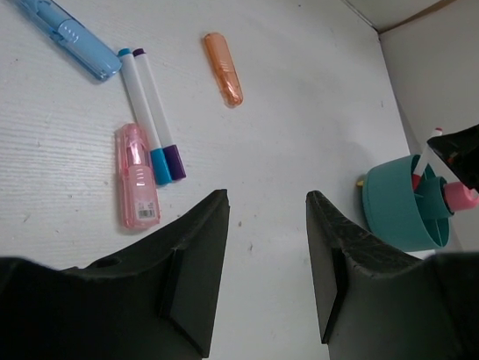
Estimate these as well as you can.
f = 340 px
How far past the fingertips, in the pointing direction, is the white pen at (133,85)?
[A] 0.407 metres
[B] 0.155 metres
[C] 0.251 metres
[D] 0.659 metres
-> B
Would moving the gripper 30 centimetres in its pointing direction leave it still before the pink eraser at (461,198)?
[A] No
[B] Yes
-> A
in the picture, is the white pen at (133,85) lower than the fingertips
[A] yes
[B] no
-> B
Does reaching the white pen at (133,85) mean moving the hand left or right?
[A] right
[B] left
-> B
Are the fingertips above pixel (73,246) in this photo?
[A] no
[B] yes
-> B
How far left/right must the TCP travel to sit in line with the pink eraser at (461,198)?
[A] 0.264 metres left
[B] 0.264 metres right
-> B
